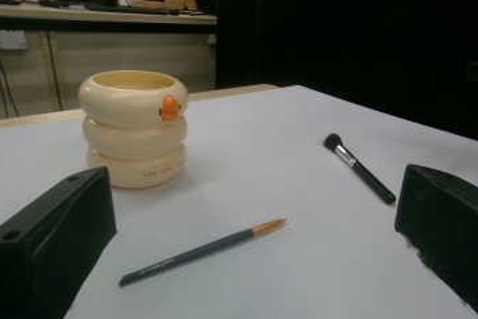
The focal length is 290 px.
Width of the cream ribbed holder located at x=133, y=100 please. 97 millimeters
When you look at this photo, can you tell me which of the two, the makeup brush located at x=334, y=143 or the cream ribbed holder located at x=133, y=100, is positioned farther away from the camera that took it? the makeup brush
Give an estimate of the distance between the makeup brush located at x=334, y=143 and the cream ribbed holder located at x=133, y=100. 288 millimeters
